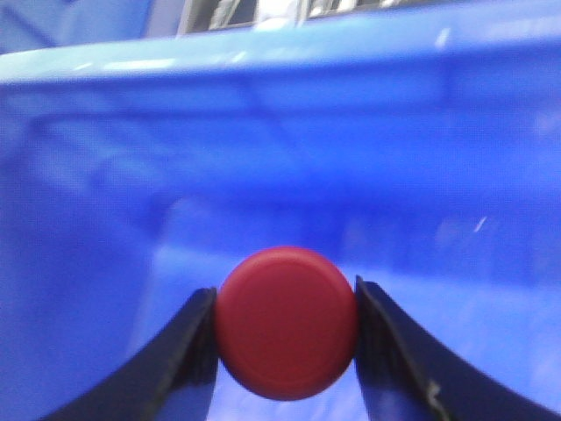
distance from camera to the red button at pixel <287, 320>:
96 mm
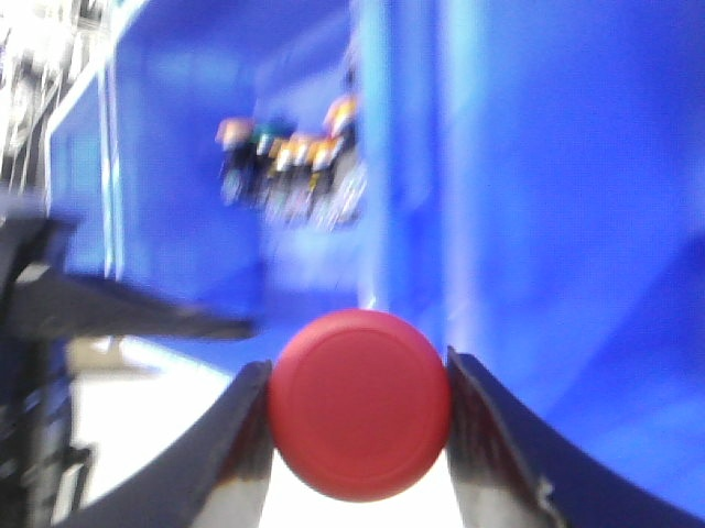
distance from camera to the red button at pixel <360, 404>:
96 mm
